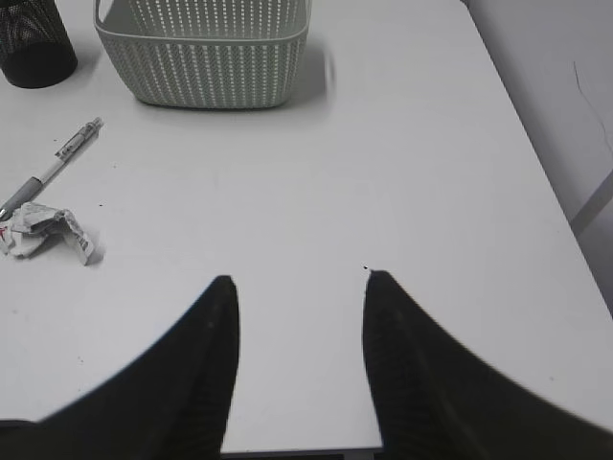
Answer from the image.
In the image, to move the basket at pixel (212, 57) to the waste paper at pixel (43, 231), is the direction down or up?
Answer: down
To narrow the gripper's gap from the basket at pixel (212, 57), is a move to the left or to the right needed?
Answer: left
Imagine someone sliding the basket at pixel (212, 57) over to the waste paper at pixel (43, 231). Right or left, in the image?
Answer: left
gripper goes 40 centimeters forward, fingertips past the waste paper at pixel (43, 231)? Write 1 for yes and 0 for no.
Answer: 1
